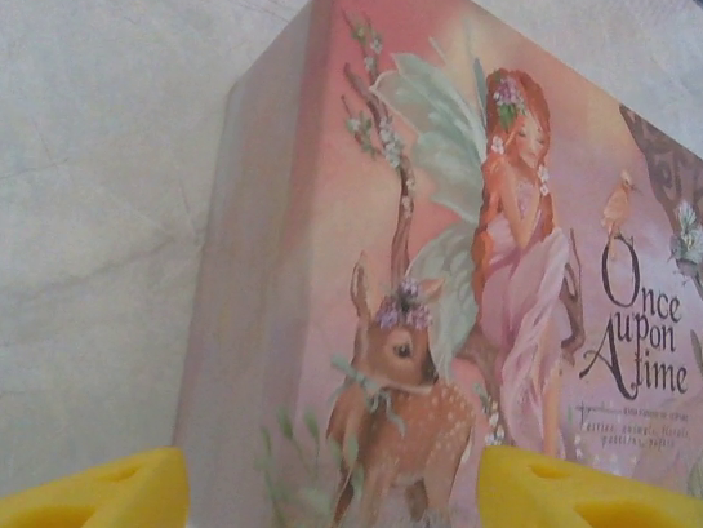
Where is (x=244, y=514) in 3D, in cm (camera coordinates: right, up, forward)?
(-2.4, -5.5, 10.8)

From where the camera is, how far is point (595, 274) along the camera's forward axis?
180 mm

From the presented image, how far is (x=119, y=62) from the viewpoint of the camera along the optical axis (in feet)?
0.588

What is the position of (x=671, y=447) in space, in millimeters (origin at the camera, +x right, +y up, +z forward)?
(122, -70, 196)

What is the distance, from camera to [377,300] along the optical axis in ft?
0.399

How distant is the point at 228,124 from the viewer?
193mm

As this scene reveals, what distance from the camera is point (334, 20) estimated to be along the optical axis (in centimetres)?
12.8

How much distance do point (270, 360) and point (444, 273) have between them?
0.171 feet

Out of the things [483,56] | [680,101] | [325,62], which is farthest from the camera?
[680,101]

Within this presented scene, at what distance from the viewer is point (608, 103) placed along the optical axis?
0.201 metres

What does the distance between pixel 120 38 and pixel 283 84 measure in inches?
3.12

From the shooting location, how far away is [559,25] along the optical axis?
13.84 inches

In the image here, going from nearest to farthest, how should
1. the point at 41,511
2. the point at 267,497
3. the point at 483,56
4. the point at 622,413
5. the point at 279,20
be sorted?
the point at 41,511, the point at 267,497, the point at 483,56, the point at 622,413, the point at 279,20

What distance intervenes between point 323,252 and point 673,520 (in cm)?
7.7

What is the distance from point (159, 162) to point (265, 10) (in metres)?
0.086

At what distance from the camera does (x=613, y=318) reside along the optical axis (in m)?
0.184

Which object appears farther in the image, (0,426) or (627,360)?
(627,360)

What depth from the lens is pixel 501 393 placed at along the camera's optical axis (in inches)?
5.67

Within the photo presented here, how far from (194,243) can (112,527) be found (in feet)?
0.441

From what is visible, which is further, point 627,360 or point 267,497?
point 627,360

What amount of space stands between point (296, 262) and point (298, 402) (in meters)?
0.030

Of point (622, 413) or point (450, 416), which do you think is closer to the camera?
point (450, 416)

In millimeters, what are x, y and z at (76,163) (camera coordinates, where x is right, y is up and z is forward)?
(-92, 34, 166)
